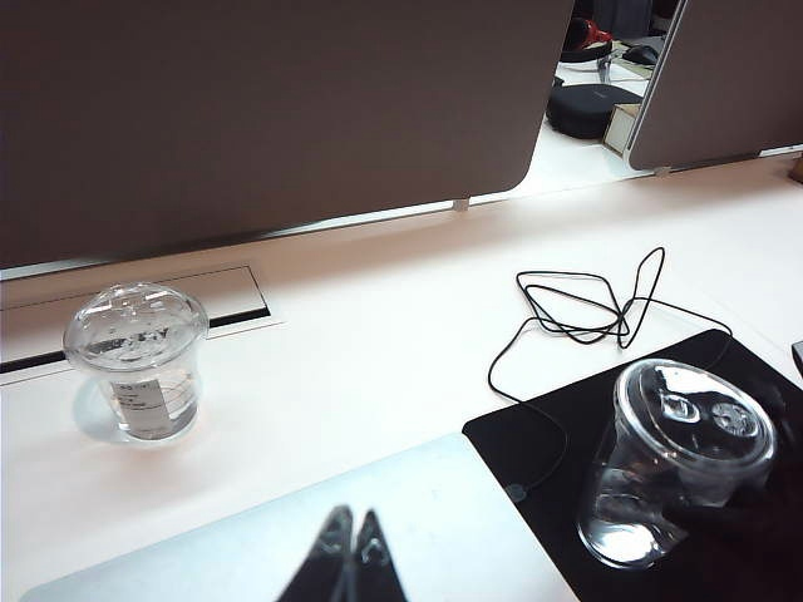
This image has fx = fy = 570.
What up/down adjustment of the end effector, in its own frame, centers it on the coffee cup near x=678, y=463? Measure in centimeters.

Down by 16.0 centimetres.

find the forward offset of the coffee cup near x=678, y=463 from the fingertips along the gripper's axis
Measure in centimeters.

Approximately 17.9 centimetres.

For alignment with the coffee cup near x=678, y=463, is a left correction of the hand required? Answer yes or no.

No.

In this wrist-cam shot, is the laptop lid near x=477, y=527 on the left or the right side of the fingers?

Right.

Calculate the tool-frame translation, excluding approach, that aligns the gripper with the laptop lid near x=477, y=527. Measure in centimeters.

Right by 5.5 centimetres; down by 27.0 centimetres.

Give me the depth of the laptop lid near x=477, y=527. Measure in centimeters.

Approximately 42.1 centimetres.

